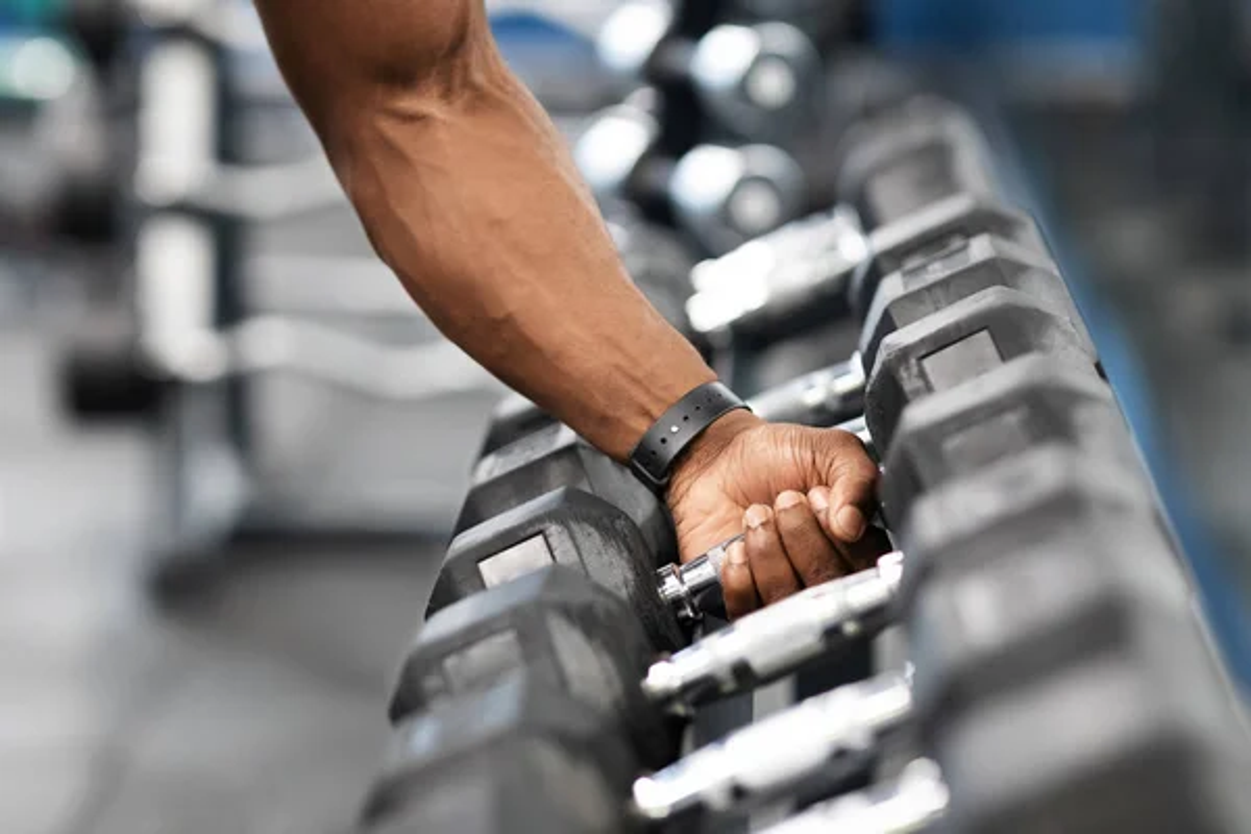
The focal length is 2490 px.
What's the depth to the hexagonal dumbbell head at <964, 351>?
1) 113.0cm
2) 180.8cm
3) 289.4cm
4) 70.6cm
1
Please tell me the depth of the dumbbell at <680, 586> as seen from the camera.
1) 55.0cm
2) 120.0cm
2
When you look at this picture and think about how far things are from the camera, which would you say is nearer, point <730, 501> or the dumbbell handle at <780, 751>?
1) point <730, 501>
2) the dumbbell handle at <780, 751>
2
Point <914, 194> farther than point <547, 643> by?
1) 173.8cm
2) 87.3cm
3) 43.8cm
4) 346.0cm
3
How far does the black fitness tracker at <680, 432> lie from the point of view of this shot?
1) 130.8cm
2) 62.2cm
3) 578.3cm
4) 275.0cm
1
